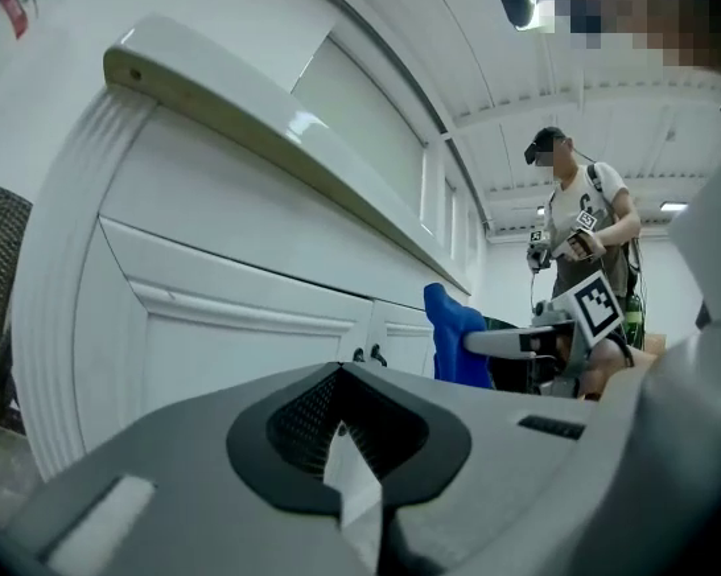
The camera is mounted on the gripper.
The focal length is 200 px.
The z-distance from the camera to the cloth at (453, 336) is 24 centimeters.
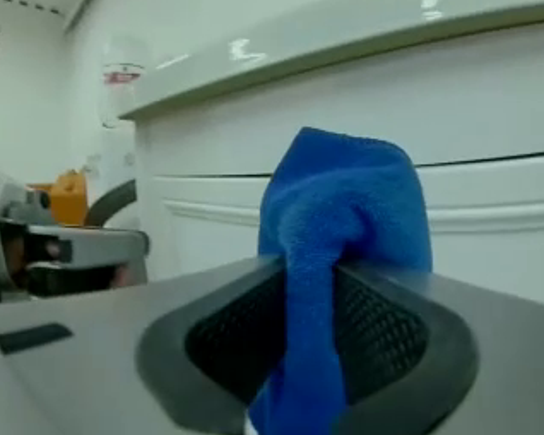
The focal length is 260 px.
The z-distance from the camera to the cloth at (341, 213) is 10 centimeters.
